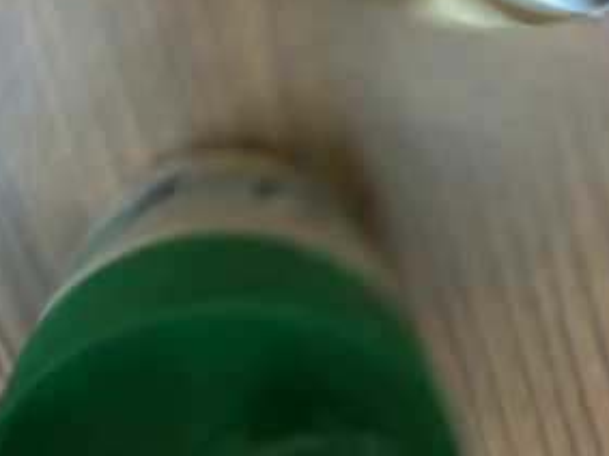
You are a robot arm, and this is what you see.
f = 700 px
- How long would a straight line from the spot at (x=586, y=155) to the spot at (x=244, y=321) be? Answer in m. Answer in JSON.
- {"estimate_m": 0.120}
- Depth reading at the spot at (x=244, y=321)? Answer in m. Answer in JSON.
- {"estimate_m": 0.083}
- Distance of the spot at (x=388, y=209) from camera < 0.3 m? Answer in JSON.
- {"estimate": true}
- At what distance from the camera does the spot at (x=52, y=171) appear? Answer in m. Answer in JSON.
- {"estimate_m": 0.159}
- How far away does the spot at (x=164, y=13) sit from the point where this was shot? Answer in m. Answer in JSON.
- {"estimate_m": 0.152}
